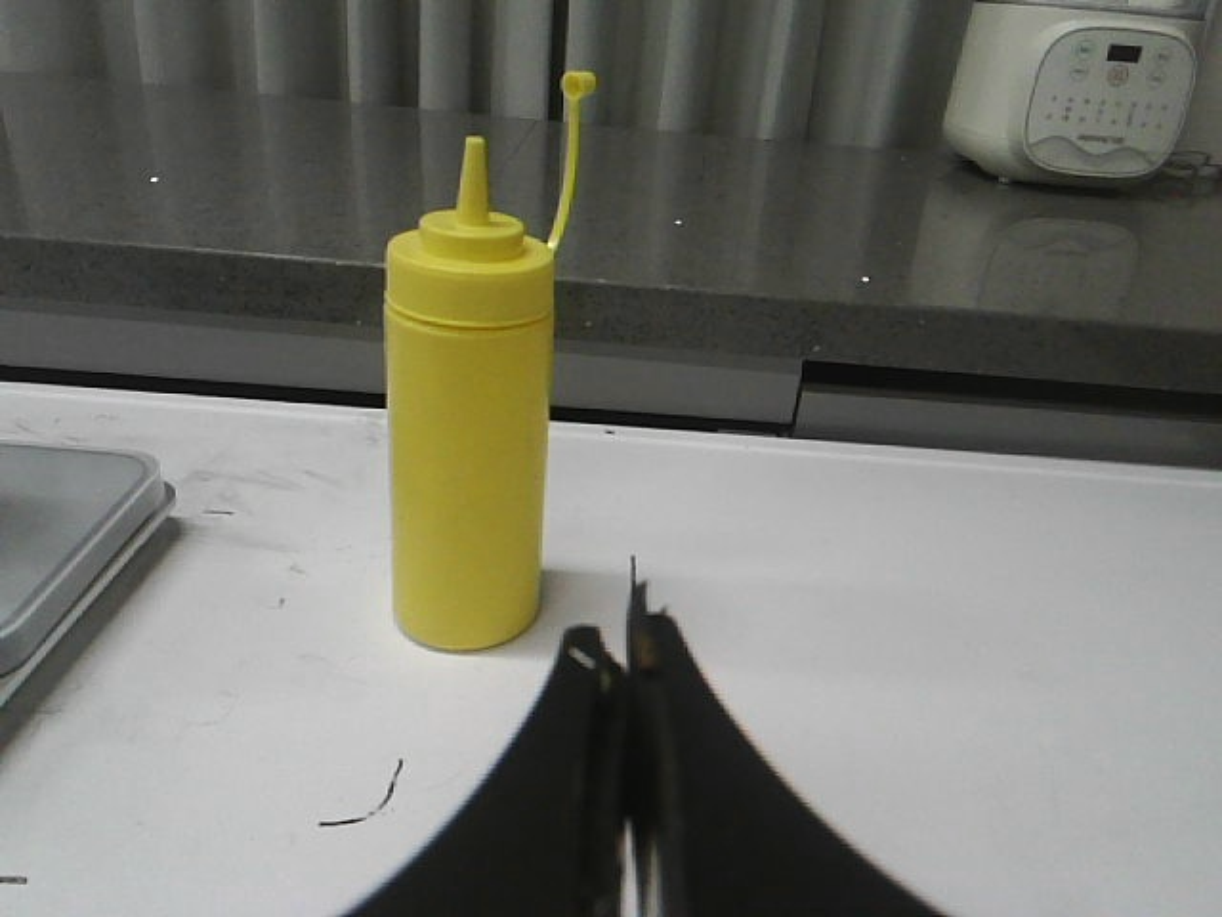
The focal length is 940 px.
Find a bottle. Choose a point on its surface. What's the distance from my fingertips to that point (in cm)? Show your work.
Where the fingertips would meet: pixel (629, 694), depth: about 11.7 cm
Bottle: pixel (468, 461), depth: about 35.0 cm
Forward = object depth - fingertip depth = 35.0 - 11.7 = 23.3 cm
Right of the fingertips: about -5.4 cm
Down from the fingertips: about -2.3 cm
Straight-line distance = sqrt(forward^2 + right^2 + down^2) = sqrt(23.3^2 + (-5.4)^2 + (-2.3)^2) = 24.0 cm
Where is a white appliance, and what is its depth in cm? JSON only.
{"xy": [1079, 86], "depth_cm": 87.9}
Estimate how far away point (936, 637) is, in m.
0.428
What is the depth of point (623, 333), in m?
0.572
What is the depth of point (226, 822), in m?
0.310
